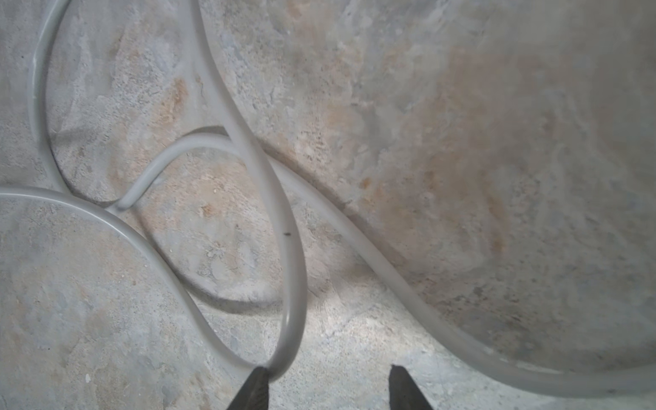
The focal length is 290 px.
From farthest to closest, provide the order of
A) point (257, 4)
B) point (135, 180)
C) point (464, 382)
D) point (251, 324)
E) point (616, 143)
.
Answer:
point (135, 180) > point (251, 324) > point (257, 4) > point (464, 382) > point (616, 143)

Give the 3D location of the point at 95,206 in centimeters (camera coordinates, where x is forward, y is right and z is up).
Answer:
(20.4, -16.5, -0.1)

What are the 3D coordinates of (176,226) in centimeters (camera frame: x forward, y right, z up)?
(17.4, -9.2, -1.2)

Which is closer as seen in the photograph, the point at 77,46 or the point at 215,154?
the point at 215,154

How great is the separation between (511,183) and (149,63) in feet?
0.637

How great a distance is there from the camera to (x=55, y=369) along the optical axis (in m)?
0.262

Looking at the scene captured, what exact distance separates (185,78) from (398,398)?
0.171m

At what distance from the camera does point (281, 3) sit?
131 millimetres

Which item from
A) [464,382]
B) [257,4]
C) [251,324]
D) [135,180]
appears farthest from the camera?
[135,180]

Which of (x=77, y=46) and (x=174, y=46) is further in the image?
(x=77, y=46)

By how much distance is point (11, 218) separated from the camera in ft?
0.857

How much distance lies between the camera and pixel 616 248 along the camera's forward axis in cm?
9.2

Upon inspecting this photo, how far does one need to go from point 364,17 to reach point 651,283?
0.430 ft

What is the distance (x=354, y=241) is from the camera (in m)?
0.128

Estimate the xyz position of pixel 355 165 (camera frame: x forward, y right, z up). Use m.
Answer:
(0.125, 0.012, 0.016)

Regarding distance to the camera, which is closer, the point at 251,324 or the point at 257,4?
the point at 257,4

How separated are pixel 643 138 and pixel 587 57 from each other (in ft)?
0.094

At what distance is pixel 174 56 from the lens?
16.0 cm

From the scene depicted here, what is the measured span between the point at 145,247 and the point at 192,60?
11.2 centimetres

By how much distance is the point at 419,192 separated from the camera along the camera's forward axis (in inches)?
4.55

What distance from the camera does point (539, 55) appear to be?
95 millimetres

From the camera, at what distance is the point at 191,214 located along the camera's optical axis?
168 mm

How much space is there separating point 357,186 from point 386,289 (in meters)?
0.044
